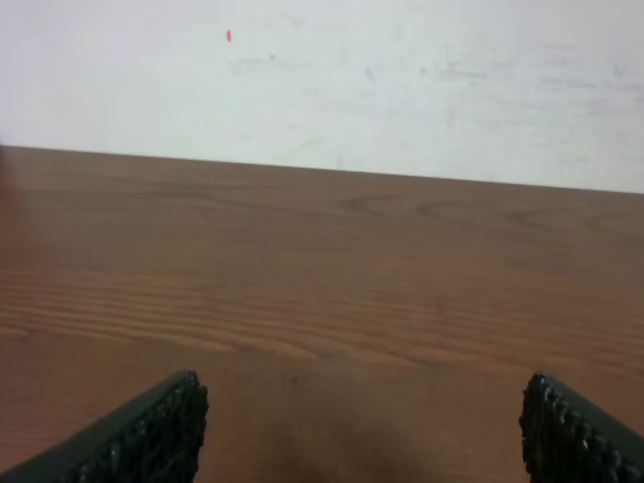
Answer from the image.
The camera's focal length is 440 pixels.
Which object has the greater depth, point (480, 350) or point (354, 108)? Point (354, 108), it's more distant.
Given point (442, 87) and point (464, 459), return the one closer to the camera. Point (464, 459), by the look of it.
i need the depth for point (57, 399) Its depth is about 0.289 m.
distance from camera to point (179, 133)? Estimated at 0.604 m.
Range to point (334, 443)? It's 0.259 m away.
